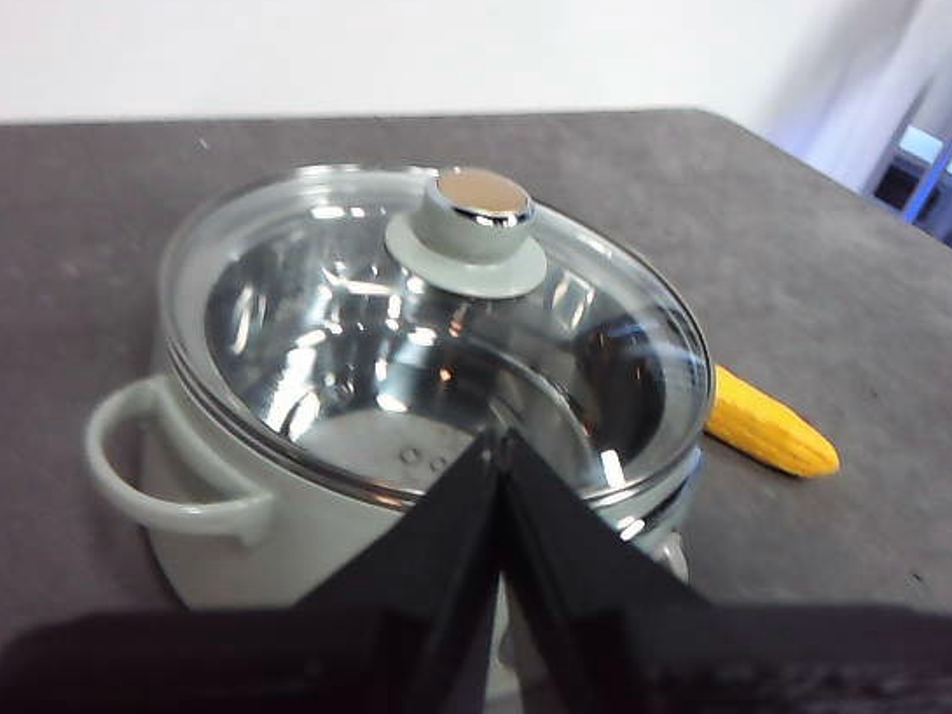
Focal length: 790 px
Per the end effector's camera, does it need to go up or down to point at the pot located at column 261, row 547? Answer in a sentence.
The gripper, to aim squarely at the pot located at column 261, row 547, must move in the image down.
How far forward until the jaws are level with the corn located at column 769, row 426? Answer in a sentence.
Along where the gripper points, the separation between its tips and the corn located at column 769, row 426 is 341 mm.
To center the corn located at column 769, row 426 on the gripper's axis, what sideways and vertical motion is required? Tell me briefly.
It's 171 mm right and 185 mm down.
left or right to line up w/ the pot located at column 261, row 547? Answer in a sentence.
Measured against the claw, the pot located at column 261, row 547 lies left.
